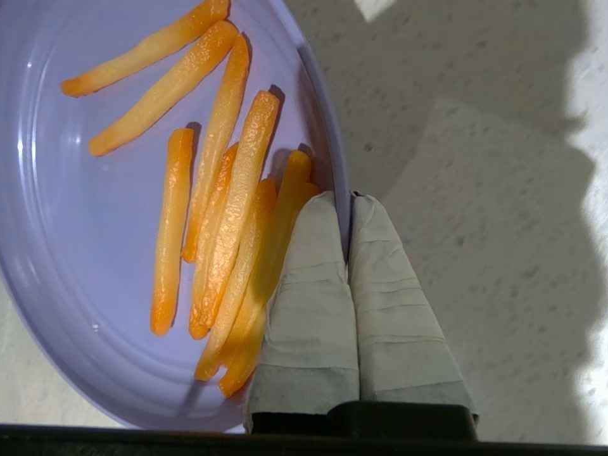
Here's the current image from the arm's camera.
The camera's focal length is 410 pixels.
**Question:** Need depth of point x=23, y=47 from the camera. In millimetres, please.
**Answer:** 173 millimetres.

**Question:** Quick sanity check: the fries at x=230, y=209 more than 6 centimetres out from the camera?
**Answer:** Yes.

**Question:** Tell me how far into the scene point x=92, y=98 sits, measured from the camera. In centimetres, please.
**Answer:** 17.8 centimetres.

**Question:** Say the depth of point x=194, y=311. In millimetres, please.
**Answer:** 157 millimetres.

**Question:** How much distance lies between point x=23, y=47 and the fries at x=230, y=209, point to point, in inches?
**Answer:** 4.7 inches.

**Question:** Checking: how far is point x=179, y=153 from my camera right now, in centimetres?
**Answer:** 15.8 centimetres.

